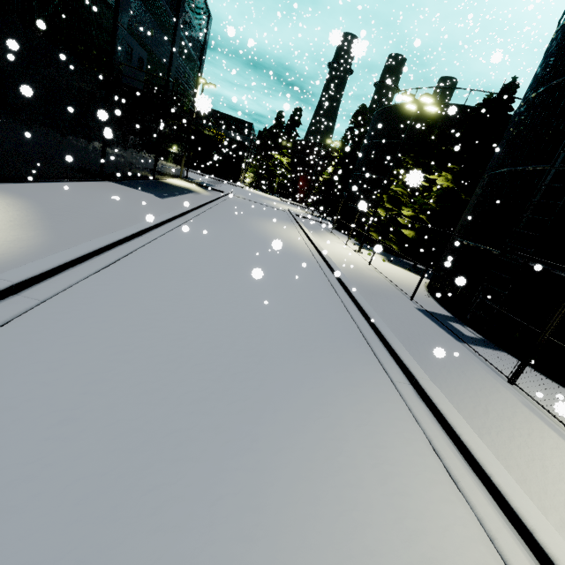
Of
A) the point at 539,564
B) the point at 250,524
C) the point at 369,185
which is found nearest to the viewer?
the point at 250,524

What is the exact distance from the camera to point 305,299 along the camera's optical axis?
862cm

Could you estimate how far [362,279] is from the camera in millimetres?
13688

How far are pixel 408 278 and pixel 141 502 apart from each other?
1682cm

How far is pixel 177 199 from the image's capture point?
19.4 m

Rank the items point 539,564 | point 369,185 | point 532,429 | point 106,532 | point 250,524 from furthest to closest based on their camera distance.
point 369,185 → point 532,429 → point 539,564 → point 250,524 → point 106,532

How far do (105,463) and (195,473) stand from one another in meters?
0.87

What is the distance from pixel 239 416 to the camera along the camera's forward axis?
3.78 metres

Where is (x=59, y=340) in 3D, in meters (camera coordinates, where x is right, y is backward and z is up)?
(-3.21, -4.06, -0.83)

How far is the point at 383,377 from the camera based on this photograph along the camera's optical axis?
5809 mm

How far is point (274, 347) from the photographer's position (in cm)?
560

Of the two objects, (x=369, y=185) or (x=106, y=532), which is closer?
(x=106, y=532)

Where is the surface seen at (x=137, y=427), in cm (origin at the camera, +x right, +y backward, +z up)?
(-164, -319, -164)

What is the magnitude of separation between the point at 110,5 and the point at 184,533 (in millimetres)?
19863

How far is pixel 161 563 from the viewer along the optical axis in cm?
222

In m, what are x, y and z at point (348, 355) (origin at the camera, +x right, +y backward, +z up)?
(1.45, -6.21, -1.60)

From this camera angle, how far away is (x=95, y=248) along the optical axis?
22.1 feet

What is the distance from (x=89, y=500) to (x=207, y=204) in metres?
19.3

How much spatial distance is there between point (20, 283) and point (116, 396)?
9.61 ft

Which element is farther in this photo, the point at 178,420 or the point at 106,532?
the point at 178,420

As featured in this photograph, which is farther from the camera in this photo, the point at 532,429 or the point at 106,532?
the point at 532,429

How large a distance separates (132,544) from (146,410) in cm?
137

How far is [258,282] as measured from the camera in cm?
880
